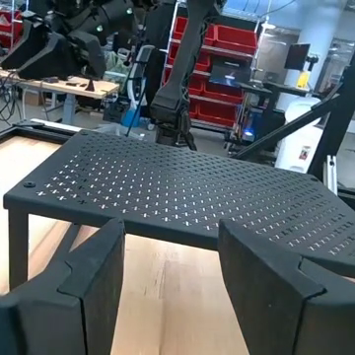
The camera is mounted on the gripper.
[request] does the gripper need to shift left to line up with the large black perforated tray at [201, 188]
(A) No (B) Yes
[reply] (A) No
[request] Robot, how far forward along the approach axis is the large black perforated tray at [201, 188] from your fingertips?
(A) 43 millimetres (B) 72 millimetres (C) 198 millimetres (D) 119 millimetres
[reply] (C) 198 millimetres
